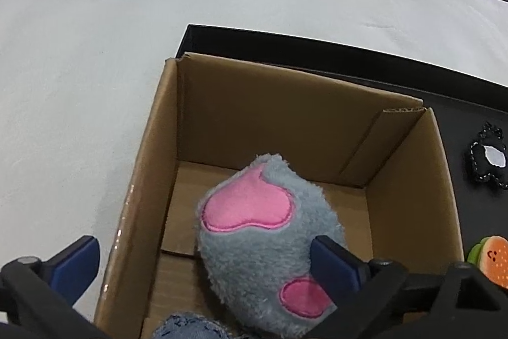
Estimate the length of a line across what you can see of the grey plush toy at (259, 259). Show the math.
Actual size: about 6.7 cm
Endpoints: (214, 291), (332, 209)
Apparent size = sqrt((332 - 214)^2 + (291 - 209)^2) = 144 px
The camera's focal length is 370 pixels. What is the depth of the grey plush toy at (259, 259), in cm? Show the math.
Depth = focal length * actual size / apparent size = 370 * 6.7 / 144 = 17.2 cm
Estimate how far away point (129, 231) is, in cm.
14.2
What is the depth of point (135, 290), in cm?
16.5
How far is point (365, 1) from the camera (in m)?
0.46
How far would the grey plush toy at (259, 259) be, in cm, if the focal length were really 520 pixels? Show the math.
Depth = focal length * actual size / apparent size = 520 * 6.7 / 144 = 24.2 cm
